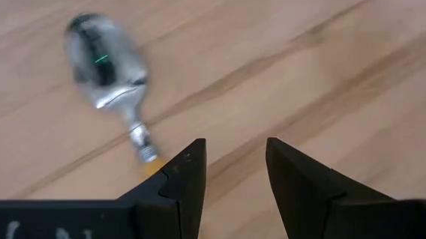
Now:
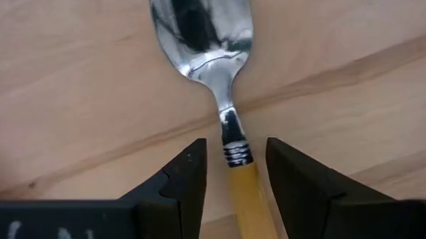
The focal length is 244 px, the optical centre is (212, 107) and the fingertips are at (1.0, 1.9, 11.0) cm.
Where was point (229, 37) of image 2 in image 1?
[130, 79]
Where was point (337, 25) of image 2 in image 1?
[203, 60]
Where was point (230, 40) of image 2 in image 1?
[131, 80]
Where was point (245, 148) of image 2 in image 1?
[150, 150]
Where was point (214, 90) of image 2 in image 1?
[124, 115]
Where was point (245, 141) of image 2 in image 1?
[151, 145]
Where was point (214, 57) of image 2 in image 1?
[122, 92]
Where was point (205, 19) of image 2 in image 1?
[113, 67]
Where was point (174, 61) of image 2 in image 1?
[91, 100]
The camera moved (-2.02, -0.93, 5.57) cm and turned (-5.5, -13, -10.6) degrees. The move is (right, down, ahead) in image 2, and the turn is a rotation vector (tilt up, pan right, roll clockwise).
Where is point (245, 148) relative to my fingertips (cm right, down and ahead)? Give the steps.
In image 1: (150, 150)
Lens distortion: small
With the camera's turn undone = (150, 150) rotated by (5.5, 13, 10.6) degrees = (202, 119)
Disparity in x = 202 - 245 = -43 px
Pixels from centre = 202 - 212 = -10 px
Depth = (focal length * move right - pixels from centre * move ahead) / disparity = (244 * (-2.02) - (-10) * 5.57) / (-43) = (-492.88 - (-55.7)) / (-43) = -437.18 / (-43) = 10.2 cm
Right of the camera = (x - centre x) * depth / focal length = (245 - 212) * 10.2 / 244 = 1.4 cm
Down from the camera = (y - centre y) * depth / focal length = (148 - 107) * 10.2 / 244 = 1.7 cm
From the fingertips = (right, down, depth) - fingertips = (1.4, 1.7, 10.2) - (1.0, 1.9, 11.0) = (0.4, -0.2, -0.8) cm
Between the fingers? yes
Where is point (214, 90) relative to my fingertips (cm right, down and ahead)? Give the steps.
In image 1: (124, 115)
Lens distortion: small
With the camera's turn undone = (124, 115) rotated by (5.5, 13, 10.6) degrees = (184, 81)
Disparity in x = 184 - 214 = -30 px
Pixels from centre = 184 - 212 = -28 px
Depth = (focal length * move right - pixels from centre * move ahead) / disparity = (244 * (-2.02) - (-28) * 5.57) / (-30) = (-492.88 - (-155.96)) / (-30) = -336.92 / (-30) = 11.2 cm
Right of the camera = (x - centre x) * depth / focal length = (214 - 212) * 11.2 / 244 = 0.1 cm
Down from the camera = (y - centre y) * depth / focal length = (90 - 107) * 11.2 / 244 = -0.8 cm
From the fingertips = (right, down, depth) - fingertips = (0.1, -0.8, 11.2) - (1.0, 1.9, 11.0) = (-0.9, -2.7, 0.2) cm
Between the fingers? no
